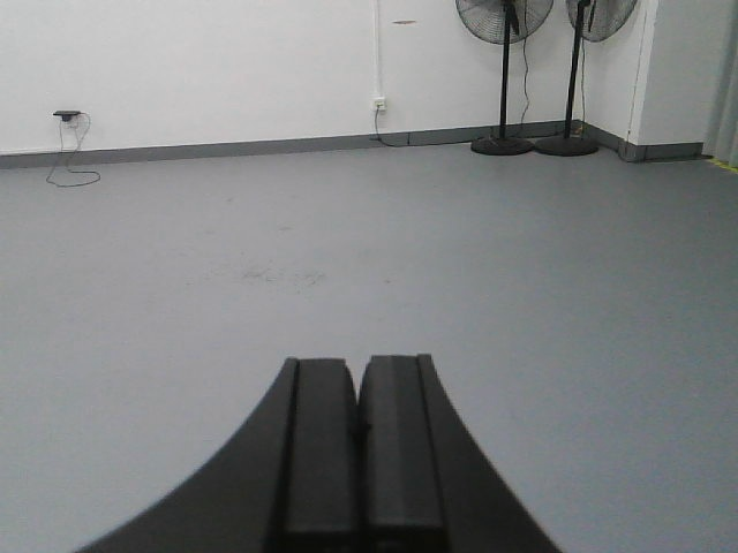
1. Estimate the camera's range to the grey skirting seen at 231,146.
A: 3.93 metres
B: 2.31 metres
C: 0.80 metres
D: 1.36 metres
A
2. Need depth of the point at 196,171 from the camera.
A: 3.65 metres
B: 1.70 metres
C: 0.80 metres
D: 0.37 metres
A
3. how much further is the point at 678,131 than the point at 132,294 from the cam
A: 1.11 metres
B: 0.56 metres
A
